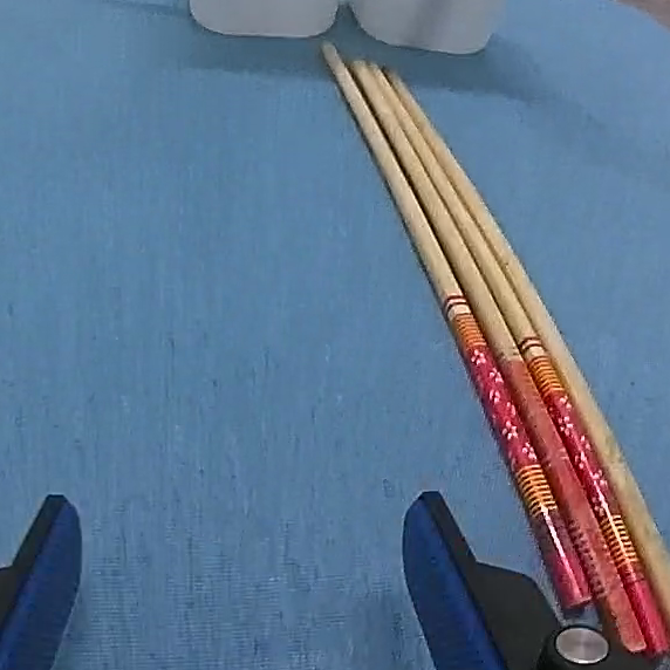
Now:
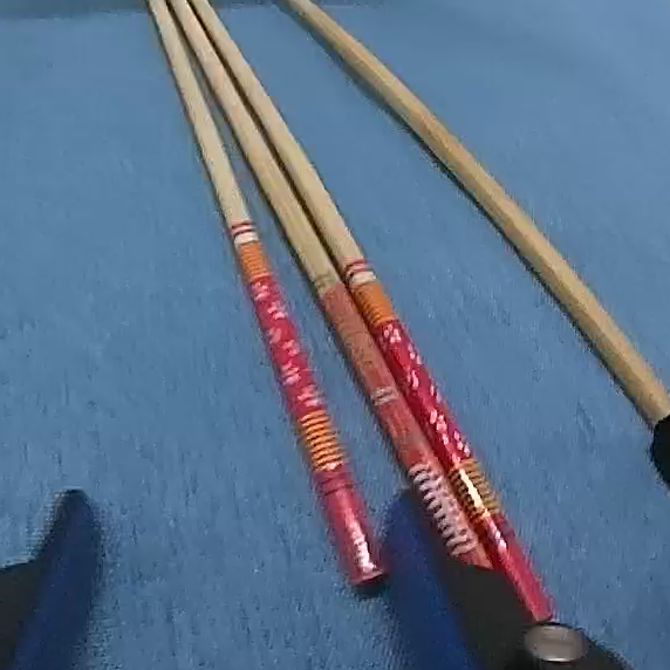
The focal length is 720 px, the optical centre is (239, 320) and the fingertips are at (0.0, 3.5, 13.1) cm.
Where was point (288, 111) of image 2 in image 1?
[483, 198]
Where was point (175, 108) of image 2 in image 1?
[368, 180]
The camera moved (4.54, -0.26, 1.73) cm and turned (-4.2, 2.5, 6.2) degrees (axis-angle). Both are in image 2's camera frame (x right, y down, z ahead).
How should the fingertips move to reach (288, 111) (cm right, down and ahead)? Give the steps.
Same point in image 1: (483, 198)
Lens distortion: significant, but it mostly cancels in the depth
Corrected for the turn = (483, 198) rotated by (4.2, -2.5, -6.2) degrees = (435, 121)
Parallax in x = 435 − 288 = 147 px
Pixels from centre = 435 − 239 = 196 px
Depth = (focal length × move right − pixels from centre × move ahead) / parallax = (720 × 4.54 − 196 × 1.73) / 147 = (3268.8 − 339.08) / 147 = 2929.72 / 147 = 19.9 cm
Right of the camera ≈ 1.4 cm
Down from the camera ≈ -6.0 cm
From the fingertips = (right, down, depth) − fingertips = (1.4, -6.0, 19.9) − (0.0, 3.5, 13.1) = (1.4, -9.5, 6.8) cm
Is that point where the fingertips would close? no
